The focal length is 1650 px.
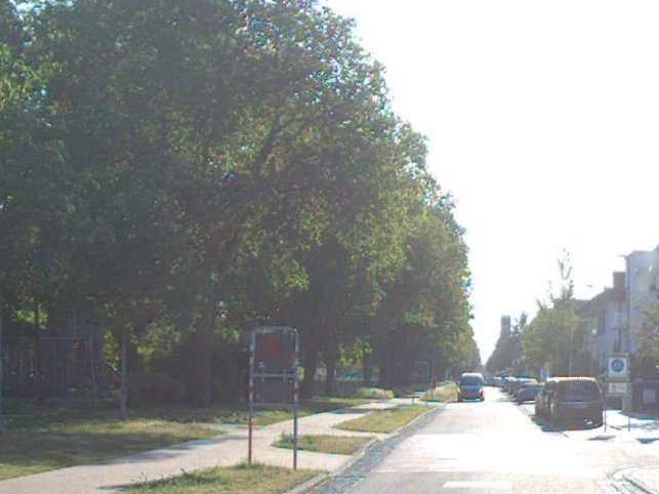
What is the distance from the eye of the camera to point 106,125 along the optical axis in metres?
45.1

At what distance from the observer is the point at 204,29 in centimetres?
4728

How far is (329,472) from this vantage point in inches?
1089

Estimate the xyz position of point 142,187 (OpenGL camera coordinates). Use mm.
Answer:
(-4336, 1318, -40123)

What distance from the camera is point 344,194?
4860 cm

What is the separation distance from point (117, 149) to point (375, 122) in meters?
7.87

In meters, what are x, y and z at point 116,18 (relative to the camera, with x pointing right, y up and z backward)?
(-5.67, 5.82, -46.50)

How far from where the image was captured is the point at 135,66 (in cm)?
4479

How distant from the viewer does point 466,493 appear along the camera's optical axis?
72.6 ft

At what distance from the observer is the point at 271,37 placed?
47.1m

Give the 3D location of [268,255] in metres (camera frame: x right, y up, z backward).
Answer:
(-1.94, -0.27, -54.43)

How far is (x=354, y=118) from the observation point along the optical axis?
50.9 m

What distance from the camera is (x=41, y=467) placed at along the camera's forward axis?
964 inches

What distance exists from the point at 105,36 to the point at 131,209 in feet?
31.3
